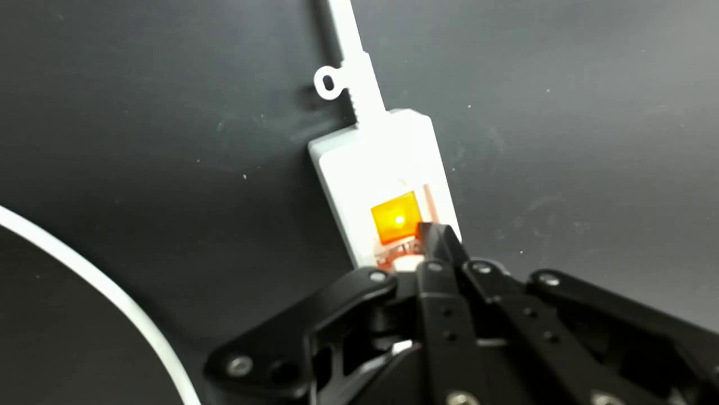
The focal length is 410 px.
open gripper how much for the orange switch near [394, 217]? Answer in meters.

0.021m

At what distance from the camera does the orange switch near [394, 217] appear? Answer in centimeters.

18.4cm

